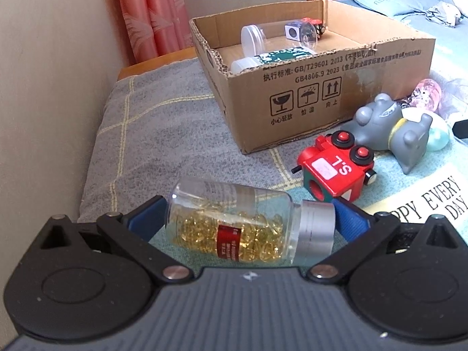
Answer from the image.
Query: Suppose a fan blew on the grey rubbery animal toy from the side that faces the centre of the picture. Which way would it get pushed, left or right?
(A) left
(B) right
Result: B
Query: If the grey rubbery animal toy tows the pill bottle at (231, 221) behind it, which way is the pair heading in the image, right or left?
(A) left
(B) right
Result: B
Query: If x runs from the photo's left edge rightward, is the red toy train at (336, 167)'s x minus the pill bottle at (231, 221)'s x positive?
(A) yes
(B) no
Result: A
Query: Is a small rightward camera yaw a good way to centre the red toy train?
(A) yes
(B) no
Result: A
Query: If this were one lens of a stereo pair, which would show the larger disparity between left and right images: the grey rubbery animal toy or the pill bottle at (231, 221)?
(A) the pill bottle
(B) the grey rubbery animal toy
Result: A
